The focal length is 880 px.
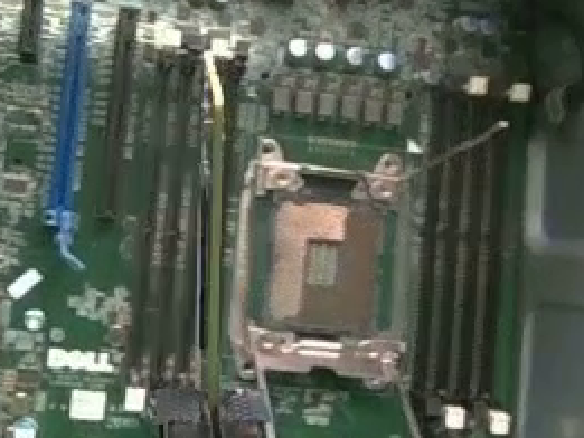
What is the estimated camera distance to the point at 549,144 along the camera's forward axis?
1.354 feet

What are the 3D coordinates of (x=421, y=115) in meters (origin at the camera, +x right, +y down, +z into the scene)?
(0.058, -0.047, 0.408)

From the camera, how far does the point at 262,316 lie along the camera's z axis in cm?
38.4

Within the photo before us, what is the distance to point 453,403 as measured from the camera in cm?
39.6

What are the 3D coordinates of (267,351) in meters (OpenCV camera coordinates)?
(-0.011, 0.056, 0.378)

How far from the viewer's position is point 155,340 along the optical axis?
37.0cm

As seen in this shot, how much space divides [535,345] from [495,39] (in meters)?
0.139

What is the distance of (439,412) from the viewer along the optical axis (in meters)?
0.384

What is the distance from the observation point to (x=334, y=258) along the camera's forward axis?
39.3cm

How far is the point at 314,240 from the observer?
39.1cm

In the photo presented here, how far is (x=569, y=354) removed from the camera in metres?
0.381

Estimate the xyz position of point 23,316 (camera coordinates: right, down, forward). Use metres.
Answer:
(-0.112, 0.041, 0.359)

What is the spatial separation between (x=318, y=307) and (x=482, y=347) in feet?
0.250

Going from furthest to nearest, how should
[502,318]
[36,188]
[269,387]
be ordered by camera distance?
[502,318] → [269,387] → [36,188]

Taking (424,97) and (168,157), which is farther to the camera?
(424,97)

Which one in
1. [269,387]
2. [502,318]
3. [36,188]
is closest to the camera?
[36,188]

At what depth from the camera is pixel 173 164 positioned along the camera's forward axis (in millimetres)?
376

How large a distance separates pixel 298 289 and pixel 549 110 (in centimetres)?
13.7

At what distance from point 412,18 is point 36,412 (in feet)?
0.788

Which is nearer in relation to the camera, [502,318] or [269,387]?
[269,387]

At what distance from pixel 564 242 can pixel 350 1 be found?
0.139 m

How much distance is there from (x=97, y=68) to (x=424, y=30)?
15.1cm
